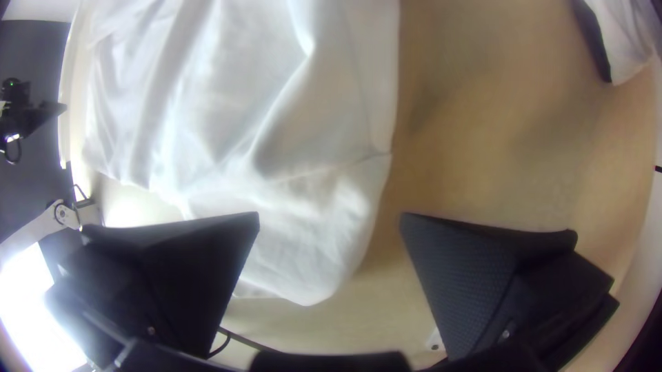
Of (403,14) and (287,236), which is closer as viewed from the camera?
(403,14)

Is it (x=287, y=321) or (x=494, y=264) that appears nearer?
(x=494, y=264)

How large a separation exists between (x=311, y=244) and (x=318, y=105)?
0.314ft

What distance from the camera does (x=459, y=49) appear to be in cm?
12.5

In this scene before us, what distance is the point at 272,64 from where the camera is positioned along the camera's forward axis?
15.8 cm

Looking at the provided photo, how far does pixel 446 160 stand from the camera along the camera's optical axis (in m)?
0.138

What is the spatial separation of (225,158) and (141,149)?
146mm

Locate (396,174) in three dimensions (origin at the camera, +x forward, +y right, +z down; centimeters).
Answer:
(14.8, 4.2, 1.1)

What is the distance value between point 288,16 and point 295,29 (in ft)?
0.044

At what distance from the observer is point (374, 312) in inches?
6.53

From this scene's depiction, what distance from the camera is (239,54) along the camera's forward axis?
0.164 m

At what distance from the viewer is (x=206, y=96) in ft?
0.582

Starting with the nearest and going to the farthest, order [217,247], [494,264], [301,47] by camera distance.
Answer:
[494,264]
[217,247]
[301,47]

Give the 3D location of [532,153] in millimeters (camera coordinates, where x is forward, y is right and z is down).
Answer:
(120, 139, -3)

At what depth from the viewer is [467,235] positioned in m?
0.060

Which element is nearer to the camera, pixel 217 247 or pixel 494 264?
pixel 494 264

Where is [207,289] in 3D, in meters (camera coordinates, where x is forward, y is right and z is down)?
(0.062, -0.041, 0.044)

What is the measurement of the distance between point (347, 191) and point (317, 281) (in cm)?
8.7

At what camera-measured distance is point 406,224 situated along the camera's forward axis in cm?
10.3

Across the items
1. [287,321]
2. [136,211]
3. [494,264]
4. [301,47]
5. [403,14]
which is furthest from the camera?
[136,211]

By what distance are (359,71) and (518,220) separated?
6.13 inches

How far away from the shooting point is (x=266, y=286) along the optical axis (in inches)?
7.31

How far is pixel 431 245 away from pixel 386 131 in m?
0.082
